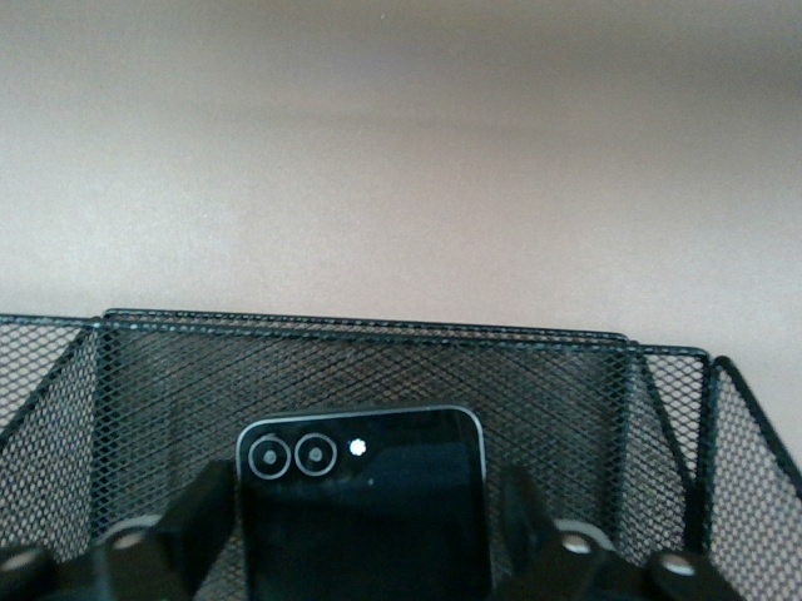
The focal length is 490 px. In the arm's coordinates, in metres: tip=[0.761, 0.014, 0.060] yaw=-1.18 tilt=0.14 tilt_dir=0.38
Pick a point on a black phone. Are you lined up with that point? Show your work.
Black phone: at (361, 501)
Spot straight below the gripper: (372, 478)
Error right in the image ≈ -0.001 m
Error up in the image ≈ 0.002 m
Image right, in the arm's axes = (cos(yaw), sin(yaw)) = (cos(-1.18), sin(-1.18)) = (0.381, -0.925)
Image up, in the arm's axes = (-sin(yaw), cos(yaw)) = (0.925, 0.381)
Move = error right · image right + error up · image up = -0.001 · (0.381, -0.925) + 0.002 · (0.925, 0.381) = (0.001, 0.002) m
Target = tip + move = (0.761, 0.014) + (0.001, 0.002) = (0.762, 0.016) m
Length of the move = √(0.001² + 0.002²) = 0.002 m
Lined up (within 0.02 m)? 0.002 < 0.02, so yes
